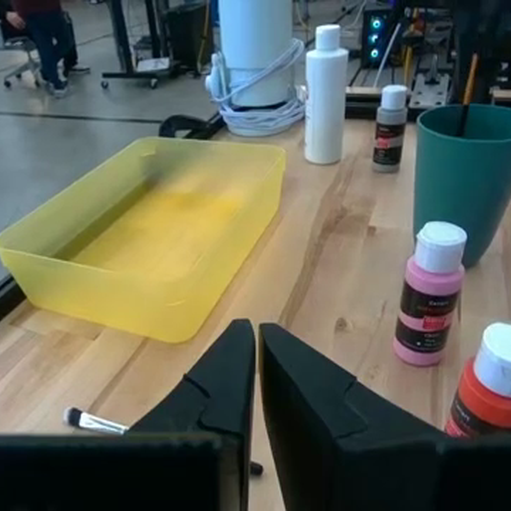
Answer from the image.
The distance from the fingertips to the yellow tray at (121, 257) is 37.0cm.
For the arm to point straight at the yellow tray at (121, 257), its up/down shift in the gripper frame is 10.1cm down.
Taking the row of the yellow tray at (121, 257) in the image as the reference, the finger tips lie below it.
